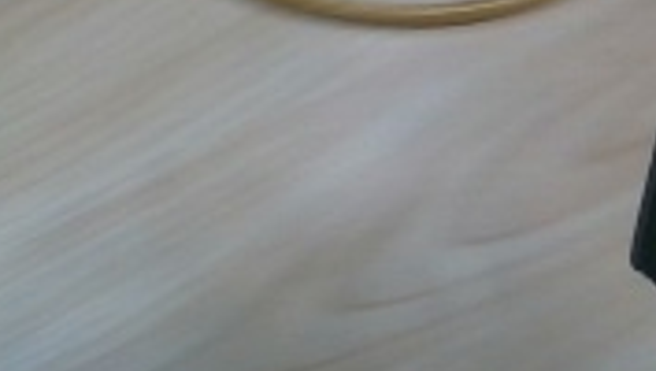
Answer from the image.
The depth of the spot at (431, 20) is 0.207 m.
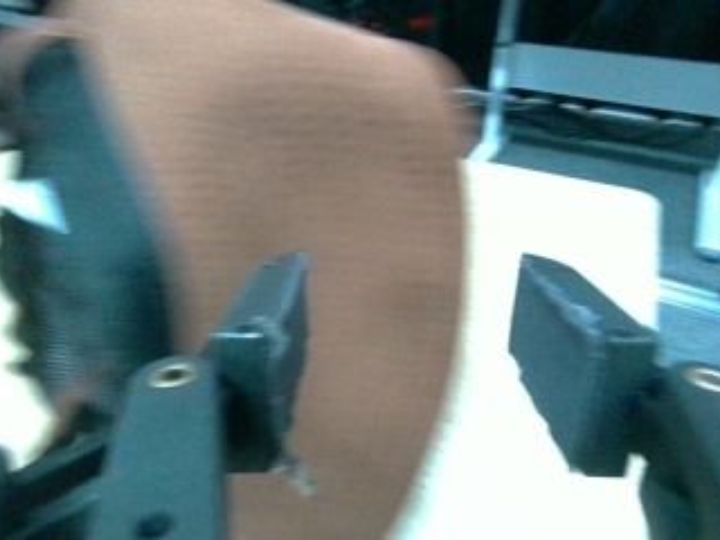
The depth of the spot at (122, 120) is 0.111 m.
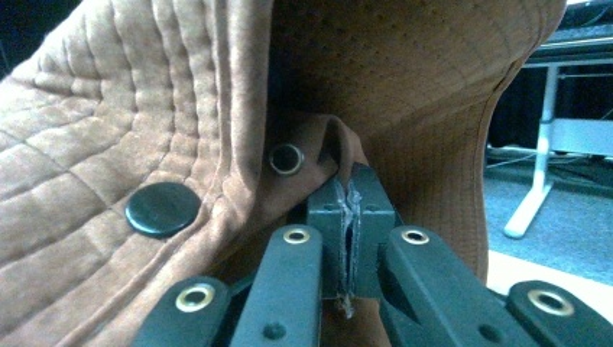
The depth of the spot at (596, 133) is 1.332 m.
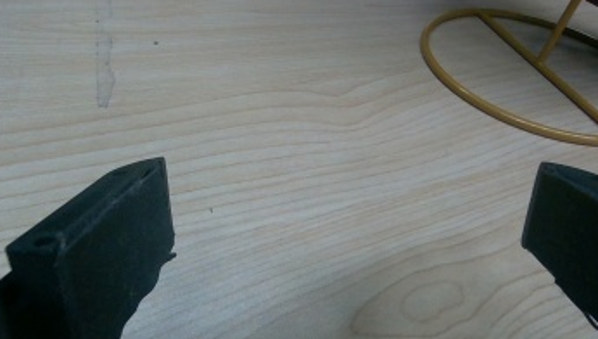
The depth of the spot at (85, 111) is 0.183 m.
